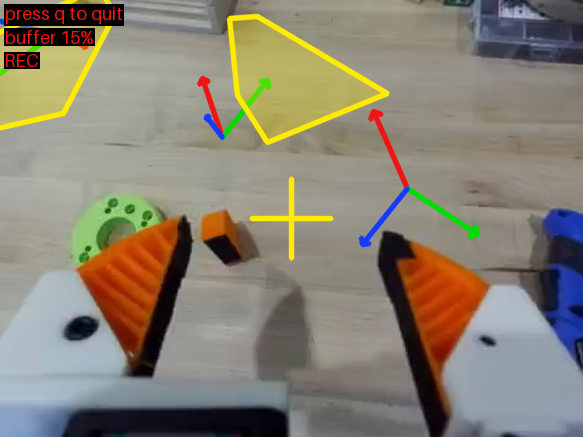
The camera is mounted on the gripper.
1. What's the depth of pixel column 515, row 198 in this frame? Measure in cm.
42.0 cm
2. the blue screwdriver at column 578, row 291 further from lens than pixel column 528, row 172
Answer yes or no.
no
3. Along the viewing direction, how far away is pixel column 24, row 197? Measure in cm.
45.4 cm
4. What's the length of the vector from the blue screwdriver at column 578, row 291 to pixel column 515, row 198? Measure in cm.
10.2 cm
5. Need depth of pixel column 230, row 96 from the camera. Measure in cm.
47.7 cm
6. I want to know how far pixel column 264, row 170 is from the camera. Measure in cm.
44.6 cm
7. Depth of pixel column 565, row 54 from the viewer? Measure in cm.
44.7 cm
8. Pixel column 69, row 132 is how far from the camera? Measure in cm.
47.6 cm
